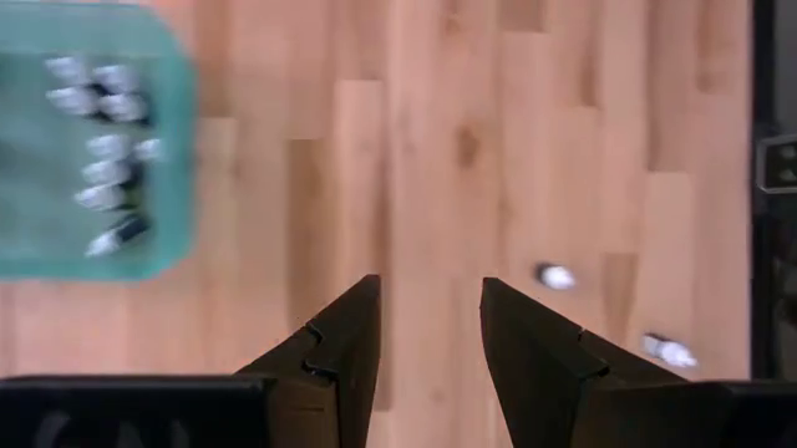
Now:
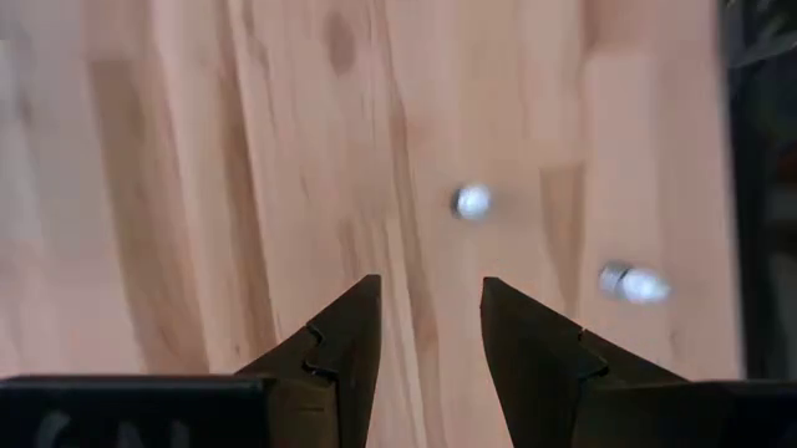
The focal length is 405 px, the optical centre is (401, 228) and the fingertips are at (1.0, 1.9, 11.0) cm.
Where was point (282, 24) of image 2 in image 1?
[427, 128]
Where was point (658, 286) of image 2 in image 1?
[691, 357]
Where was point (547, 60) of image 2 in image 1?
[618, 171]
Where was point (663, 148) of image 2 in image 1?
[701, 248]
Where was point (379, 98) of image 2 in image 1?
[491, 189]
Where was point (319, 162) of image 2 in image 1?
[441, 232]
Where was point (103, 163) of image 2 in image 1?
[285, 213]
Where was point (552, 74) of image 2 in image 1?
[621, 182]
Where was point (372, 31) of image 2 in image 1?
[492, 140]
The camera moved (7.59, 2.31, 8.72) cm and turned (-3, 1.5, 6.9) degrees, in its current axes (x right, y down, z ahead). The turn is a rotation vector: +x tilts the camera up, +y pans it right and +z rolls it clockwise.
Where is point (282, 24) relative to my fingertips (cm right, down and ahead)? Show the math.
In image 1: (427, 128)
Lens distortion: small
Without the rotation = (427, 128) rotated by (3, -1.5, -6.9) degrees = (403, 104)
Shift in x = 403 - 282 = 121 px
Pixels from centre = 403 - 401 = 2 px
Depth = (focal length * move right - pixels from centre * move ahead) / shift = (405 * 7.59 - 2 * 8.72) / 121 = (3073.95 - 17.44) / 121 = 3056.51 / 121 = 25.3 cm
Right of the camera = (x - centre x) * depth / focal length = (282 - 401) * 25.3 / 405 = -7.4 cm
Down from the camera = (y - centre y) * depth / focal length = (24 - 228) * 25.3 / 405 = -12.7 cm
From the fingertips = (right, down, depth) - fingertips = (-7.4, -12.7, 25.3) - (1.0, 1.9, 11.0) = (-8.4, -14.6, 14.3) cm
Would closing now pinch that exact spot? no
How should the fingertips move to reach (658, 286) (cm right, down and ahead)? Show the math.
In image 1: (691, 357)
Lens distortion: small, but the point shifts too little to triangulate reliably
Depth by eye ~ 23.4 cm
Right of the camera ~ 15.0 cm
Down from the camera ~ 3.4 cm
From the fingertips = (right, down, depth) - fingertips = (15.0, 3.4, 23.4) - (1.0, 1.9, 11.0) = (14.0, 1.5, 12.4) cm
Would closing now pinch that exact spot? no
